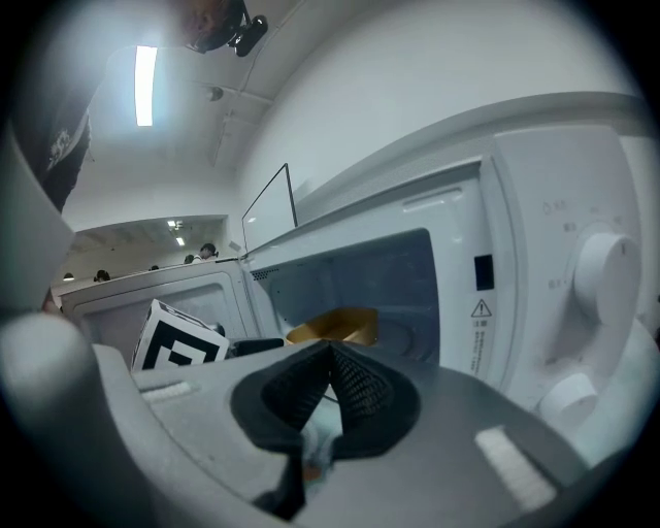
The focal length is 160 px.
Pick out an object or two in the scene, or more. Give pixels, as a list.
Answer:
- control knobs (608, 273)

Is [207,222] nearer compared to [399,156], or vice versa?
[399,156]

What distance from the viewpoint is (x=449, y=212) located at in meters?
0.09

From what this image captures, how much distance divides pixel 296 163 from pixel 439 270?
1.42 m

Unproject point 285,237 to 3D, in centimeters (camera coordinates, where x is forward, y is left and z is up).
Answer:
(18.5, 5.6, 3.2)

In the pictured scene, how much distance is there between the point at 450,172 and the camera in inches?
3.05

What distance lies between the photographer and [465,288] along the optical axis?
0.09m

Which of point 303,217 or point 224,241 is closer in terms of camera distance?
point 303,217

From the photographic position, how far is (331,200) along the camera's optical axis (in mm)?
1146

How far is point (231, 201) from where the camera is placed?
240.1 cm

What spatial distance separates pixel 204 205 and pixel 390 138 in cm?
283.4

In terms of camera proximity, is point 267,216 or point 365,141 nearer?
point 365,141

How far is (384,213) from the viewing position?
112 millimetres

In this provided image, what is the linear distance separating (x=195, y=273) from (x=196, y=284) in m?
0.02

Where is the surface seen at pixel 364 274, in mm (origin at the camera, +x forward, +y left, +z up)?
(412, -91, -30)

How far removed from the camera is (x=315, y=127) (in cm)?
96.2

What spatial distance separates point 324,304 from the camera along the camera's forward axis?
1.460 feet

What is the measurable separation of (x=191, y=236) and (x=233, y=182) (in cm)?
332.2
